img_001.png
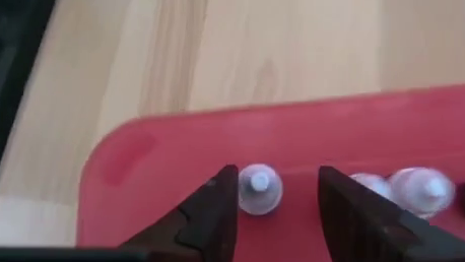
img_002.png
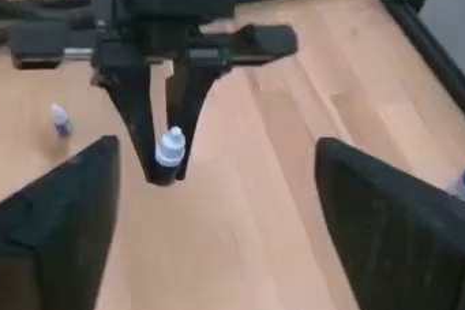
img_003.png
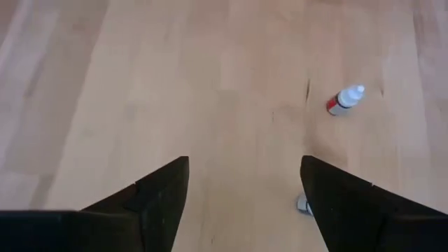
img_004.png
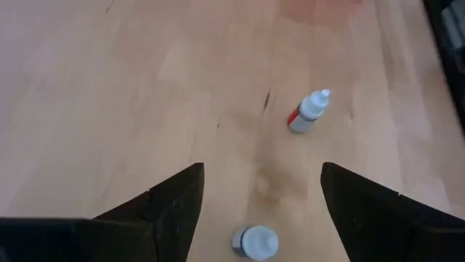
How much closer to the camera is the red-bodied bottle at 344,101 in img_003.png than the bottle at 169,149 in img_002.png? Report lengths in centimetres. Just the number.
3.7
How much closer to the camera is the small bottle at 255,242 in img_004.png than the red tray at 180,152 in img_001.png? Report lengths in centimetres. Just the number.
2.6
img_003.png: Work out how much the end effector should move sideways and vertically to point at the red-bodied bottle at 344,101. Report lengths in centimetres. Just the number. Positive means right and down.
10.5, -0.5
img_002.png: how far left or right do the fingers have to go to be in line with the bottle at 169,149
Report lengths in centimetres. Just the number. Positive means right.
-1.3
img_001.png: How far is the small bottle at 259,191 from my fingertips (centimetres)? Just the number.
1.1
